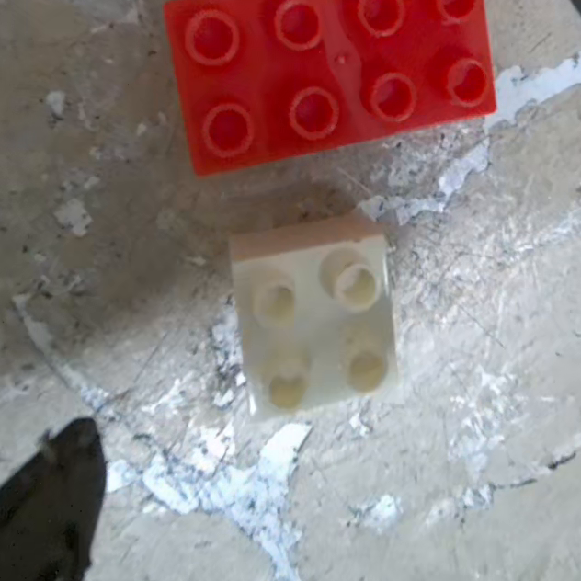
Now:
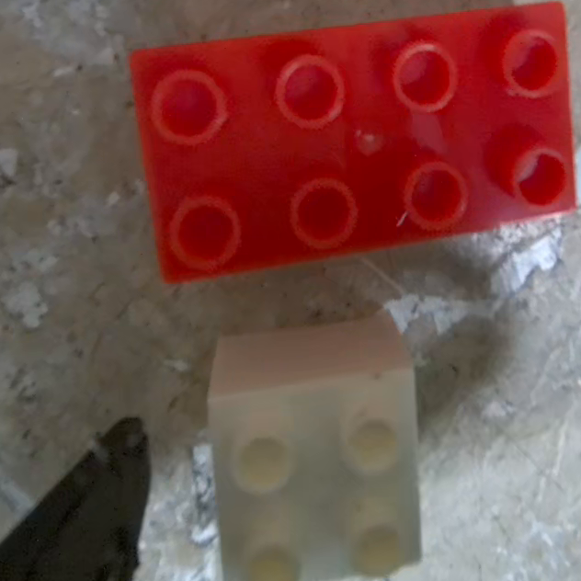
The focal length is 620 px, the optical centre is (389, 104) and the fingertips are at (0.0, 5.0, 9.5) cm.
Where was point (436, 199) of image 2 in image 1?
[394, 101]
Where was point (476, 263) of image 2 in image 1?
[426, 168]
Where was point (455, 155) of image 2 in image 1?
[406, 69]
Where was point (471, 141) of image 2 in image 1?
[417, 58]
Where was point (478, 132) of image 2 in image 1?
[422, 52]
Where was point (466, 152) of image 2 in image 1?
[414, 66]
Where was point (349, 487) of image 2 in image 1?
[342, 326]
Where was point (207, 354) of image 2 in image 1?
[221, 250]
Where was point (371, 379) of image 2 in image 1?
[354, 243]
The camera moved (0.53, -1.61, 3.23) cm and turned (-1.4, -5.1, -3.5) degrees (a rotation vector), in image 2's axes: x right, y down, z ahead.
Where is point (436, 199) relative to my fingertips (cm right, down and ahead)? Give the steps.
In image 1: (394, 101)
Lens distortion: small
Corrected for the turn = (394, 101) rotated by (1.4, 5.1, 3.5) degrees = (450, 88)
Shift in y = 88 - 199 = -111 px
Pixels from centre = 88 - 104 = -16 px
Depth = (focal length * move down - pixels from centre * move ahead) / shift = (620 * (-1.61) - (-16) * 3.23) / (-111) = (-998.2 - (-51.68)) / (-111) = -946.52 / (-111) = 8.5 cm
Right of the camera = (x - centre x) * depth / focal length = (436 - 389) * 8.5 / 620 = 0.6 cm
Down from the camera = (y - centre y) * depth / focal length = (199 - 104) * 8.5 / 620 = 1.3 cm
From the fingertips = (right, down, depth) - fingertips = (0.6, 1.3, 8.5) - (0.0, 5.0, 9.5) = (0.6, -3.7, -1.0) cm
If I closed now, would that point be between the fingertips? no
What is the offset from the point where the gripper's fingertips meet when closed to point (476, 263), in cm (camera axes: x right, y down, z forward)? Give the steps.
In image 1: (426, 168)
Lens distortion: small
Corrected for the turn = (426, 168) rotated by (1.4, 5.1, 3.5) degrees = (478, 157)
Shift in y = 157 - 263 = -106 px
Pixels from centre = 157 - 104 = 53 px
Depth = (focal length * move down - pixels from centre * move ahead) / shift = (620 * (-1.61) - 53 * 3.23) / (-106) = (-998.2 - 171.19) / (-106) = -1169.39 / (-106) = 11.0 cm
Right of the camera ~ 1.6 cm
Down from the camera ~ 2.6 cm
From the fingertips = (right, down, depth) - fingertips = (1.6, 2.6, 11.0) - (0.0, 5.0, 9.5) = (1.6, -2.4, 1.5) cm
If I closed now, would that point be between the fingertips? no
